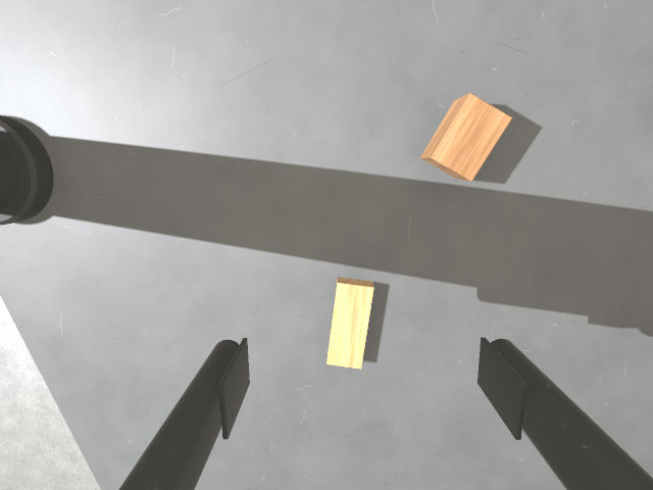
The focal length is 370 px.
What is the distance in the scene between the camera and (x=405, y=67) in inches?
11.01

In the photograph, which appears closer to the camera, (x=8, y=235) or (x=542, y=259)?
(x=542, y=259)

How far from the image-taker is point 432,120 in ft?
0.943

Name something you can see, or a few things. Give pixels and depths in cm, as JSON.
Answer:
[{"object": "block", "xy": [350, 322], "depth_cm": 31.2}]

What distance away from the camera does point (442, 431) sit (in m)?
0.350

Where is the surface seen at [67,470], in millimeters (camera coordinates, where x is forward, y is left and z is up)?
(1173, 820, -713)

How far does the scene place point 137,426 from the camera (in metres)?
0.367

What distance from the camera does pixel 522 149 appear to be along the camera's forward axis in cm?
28.8

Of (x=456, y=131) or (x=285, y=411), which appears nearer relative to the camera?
(x=456, y=131)

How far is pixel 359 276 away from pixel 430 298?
0.210 feet

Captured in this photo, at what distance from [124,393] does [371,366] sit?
24.0cm

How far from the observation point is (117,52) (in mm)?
288

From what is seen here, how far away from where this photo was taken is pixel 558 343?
32.3 centimetres

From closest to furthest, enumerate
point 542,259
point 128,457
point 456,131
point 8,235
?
1. point 456,131
2. point 542,259
3. point 8,235
4. point 128,457

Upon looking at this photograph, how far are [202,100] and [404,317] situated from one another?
247 mm

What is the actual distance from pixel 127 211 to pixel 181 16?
0.161 metres

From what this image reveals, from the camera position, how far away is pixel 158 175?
309mm

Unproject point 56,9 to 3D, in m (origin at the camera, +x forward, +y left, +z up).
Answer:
(0.284, 0.207, 0.180)
